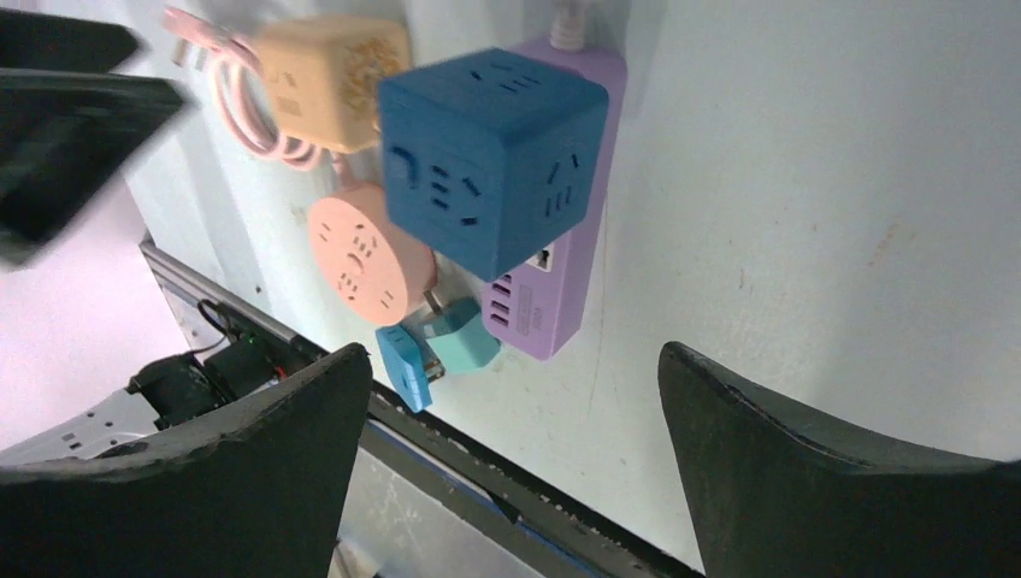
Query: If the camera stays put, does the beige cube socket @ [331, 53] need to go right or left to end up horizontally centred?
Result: right
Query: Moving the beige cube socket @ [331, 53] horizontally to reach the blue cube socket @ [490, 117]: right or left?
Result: right
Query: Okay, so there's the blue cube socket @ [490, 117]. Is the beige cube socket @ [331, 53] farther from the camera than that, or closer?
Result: farther
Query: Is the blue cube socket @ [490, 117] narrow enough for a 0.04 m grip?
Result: no
